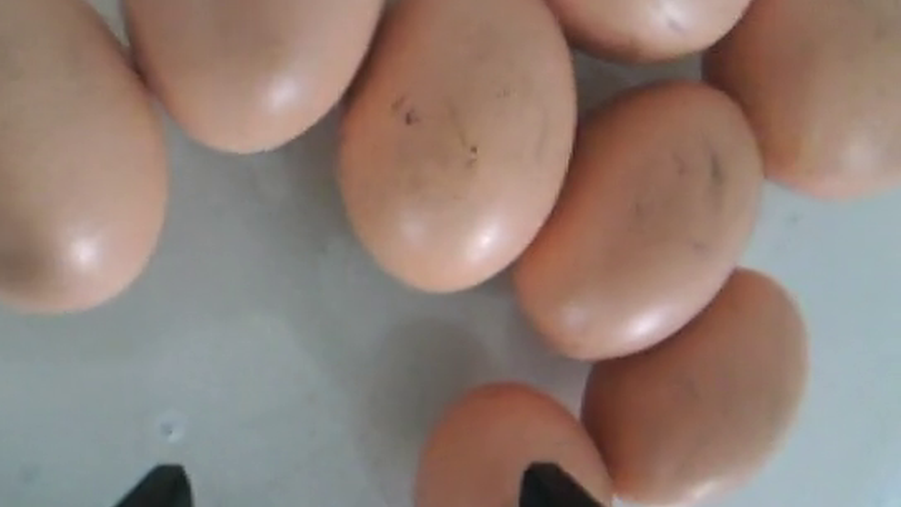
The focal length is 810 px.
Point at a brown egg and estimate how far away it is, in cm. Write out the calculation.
Position in the image: (457, 131)
Edge pixels: (358, 86), (564, 170)
Apparent size = √((564 - 358)² + (170 - 86)²) = 222 px
Physical size ≈ 3.9 cm
Distance = focal length · physical size / apparent size = 810 · 3.9 / 222 = 14.2 cm
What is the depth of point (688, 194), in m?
0.152
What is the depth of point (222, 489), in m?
0.187
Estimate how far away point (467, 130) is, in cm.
13.4
